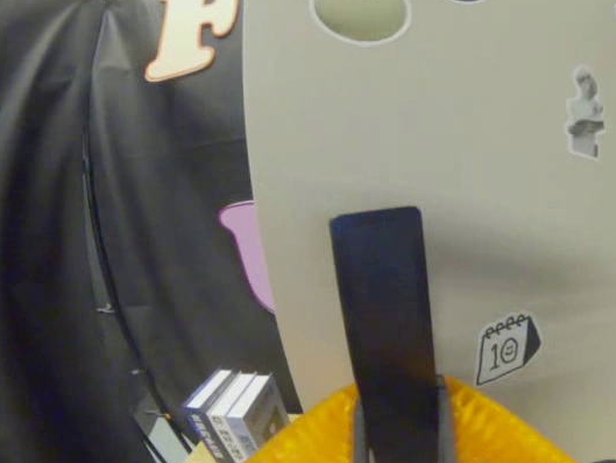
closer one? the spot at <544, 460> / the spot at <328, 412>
The spot at <544, 460>
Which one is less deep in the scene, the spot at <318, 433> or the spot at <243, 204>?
The spot at <318, 433>
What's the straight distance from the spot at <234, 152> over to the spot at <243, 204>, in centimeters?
11 cm
